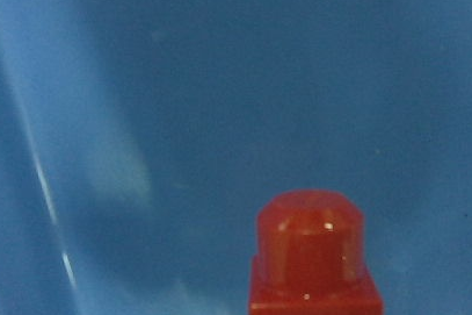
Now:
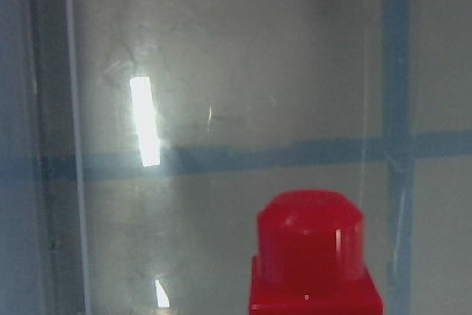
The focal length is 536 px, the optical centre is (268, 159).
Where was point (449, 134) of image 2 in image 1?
out of view
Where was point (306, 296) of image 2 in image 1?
moved
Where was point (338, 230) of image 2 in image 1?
moved
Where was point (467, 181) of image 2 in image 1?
out of view
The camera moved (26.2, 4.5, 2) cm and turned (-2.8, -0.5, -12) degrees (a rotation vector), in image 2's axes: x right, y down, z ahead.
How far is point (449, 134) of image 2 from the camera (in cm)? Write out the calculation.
In image 1: out of view, so can't triangulate
Estimated depth ≈ 19.6 cm
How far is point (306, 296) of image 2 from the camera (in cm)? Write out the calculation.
In image 1: it moved, so can't triangulate
Estimated depth ≈ 12.8 cm
